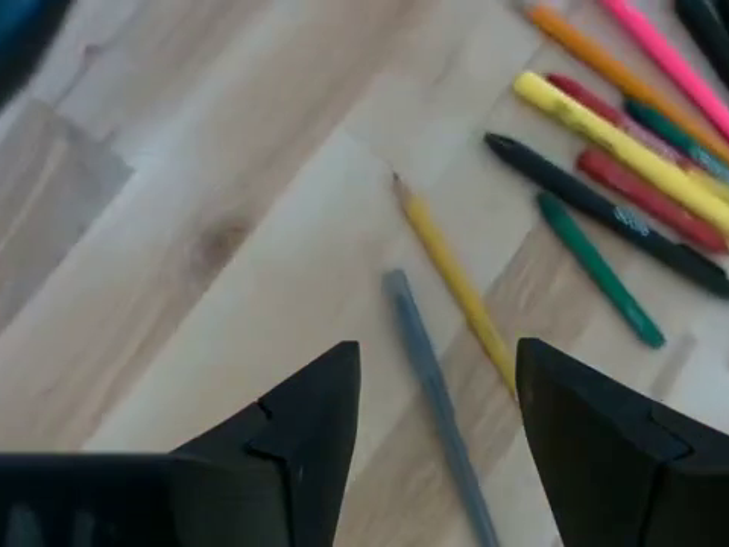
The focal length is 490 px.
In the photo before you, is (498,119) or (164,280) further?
(498,119)

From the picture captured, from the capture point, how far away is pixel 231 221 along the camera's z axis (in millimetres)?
181

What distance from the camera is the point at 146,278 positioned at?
6.96 inches

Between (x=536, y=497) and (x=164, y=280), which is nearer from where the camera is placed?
(x=164, y=280)

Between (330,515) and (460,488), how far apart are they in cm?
13.5

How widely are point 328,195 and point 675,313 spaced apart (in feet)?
0.539

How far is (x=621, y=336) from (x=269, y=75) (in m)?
0.181

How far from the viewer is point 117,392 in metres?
0.175

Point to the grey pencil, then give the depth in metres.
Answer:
[438,407], 0.195 metres

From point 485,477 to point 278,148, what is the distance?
6.09 inches

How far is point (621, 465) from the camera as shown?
63 mm

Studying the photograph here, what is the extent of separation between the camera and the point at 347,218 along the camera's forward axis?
0.618 feet

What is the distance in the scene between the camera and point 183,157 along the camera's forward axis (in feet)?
0.585

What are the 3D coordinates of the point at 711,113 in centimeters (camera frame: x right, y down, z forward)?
(15.8, -7.3, 21.2)

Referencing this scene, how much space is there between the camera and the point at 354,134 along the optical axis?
189mm

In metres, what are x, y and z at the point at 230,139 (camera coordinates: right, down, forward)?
(-0.048, -0.048, 0.181)

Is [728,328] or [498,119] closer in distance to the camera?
[498,119]

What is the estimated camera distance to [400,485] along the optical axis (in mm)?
193
